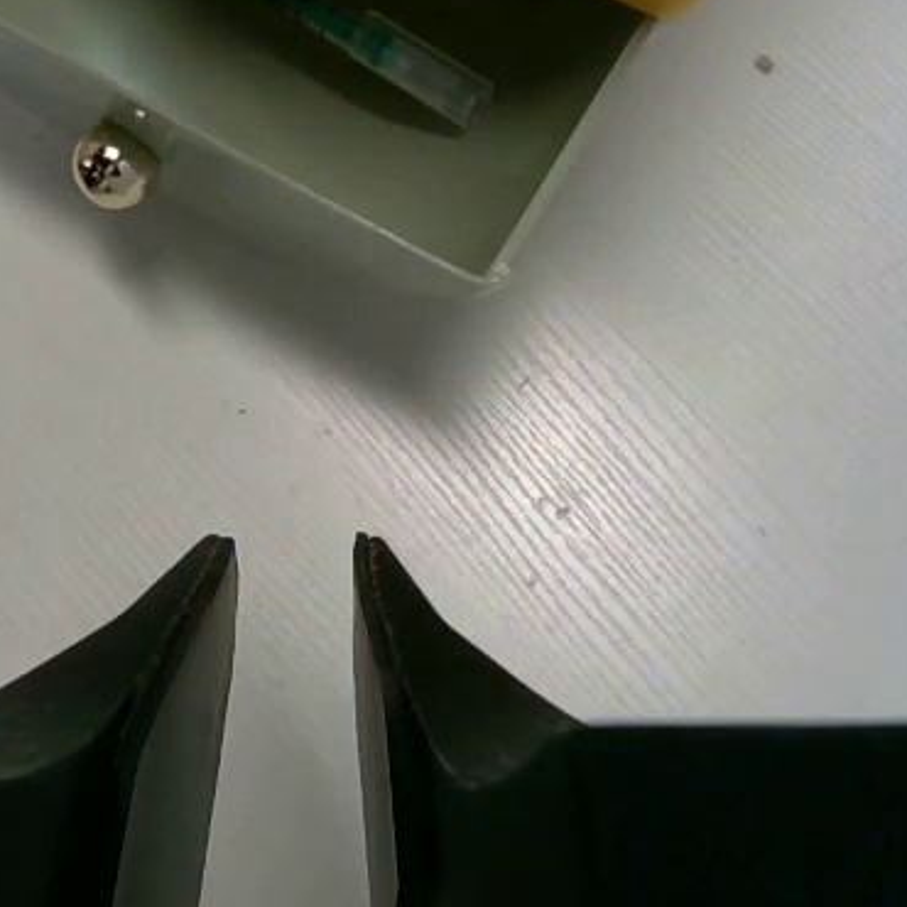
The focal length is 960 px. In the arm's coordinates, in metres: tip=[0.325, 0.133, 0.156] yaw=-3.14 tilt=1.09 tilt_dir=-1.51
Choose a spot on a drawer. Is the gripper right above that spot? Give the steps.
Drawer: pixel (91, 20)
Where the gripper would land: (359, 603)
Error right in the picture ≈ -0.090 m
Error up in the picture ≈ 0.189 m
Picture right, in the arm's axes = (cos(yaw), sin(yaw)) = (cos(-3.14), sin(-3.14)) = (-1.000, -0.002)
Picture up, in the arm's axes = (-sin(yaw), cos(yaw)) = (0.002, -1.000)
Move = error right × picture right + error up × picture up = -0.090 × (-1.000, -0.002) + 0.189 × (0.002, -1.000) = (0.090, -0.189) m
New position = tip + move = (0.325, 0.133) + (0.090, -0.189) = (0.415, -0.056) m
Distance to move = √(0.090² + (-0.189)²) = 0.209 m
Lined up (within 0.02 m)? 0.209 ≥ 0.02, so no
